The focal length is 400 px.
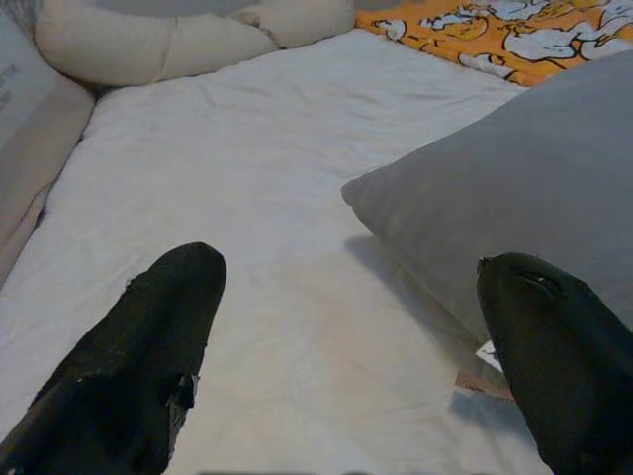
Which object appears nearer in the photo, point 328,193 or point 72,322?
point 72,322

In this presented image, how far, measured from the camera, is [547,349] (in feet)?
0.242

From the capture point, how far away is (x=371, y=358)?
1.015 ft

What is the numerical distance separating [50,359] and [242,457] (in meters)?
0.197

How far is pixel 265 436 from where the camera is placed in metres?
0.274

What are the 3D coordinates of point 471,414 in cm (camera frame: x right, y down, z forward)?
(10.0, 11.4, 26.8)

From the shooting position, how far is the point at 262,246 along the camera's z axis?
431 millimetres

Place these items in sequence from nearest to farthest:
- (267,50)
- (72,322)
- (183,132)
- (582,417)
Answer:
(582,417)
(72,322)
(183,132)
(267,50)

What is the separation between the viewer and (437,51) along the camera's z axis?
0.833 meters

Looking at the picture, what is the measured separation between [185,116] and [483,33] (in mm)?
655

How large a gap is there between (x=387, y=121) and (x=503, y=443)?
491 millimetres

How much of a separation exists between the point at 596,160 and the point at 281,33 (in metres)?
0.956

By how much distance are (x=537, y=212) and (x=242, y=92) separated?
711 millimetres

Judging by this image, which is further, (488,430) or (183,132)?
(183,132)

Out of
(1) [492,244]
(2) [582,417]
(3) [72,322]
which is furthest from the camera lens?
(3) [72,322]

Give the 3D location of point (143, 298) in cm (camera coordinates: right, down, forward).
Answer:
(-3.1, 1.0, 7.1)

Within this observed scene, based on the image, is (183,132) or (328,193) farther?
(183,132)

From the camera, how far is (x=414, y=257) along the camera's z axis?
0.288 meters

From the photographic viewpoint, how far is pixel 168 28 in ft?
3.101

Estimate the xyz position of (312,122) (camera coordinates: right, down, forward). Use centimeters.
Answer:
(-1.3, -19.5, 66.3)

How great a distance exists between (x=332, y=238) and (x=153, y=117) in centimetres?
54.8

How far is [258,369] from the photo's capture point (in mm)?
315

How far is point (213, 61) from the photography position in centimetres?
96.6
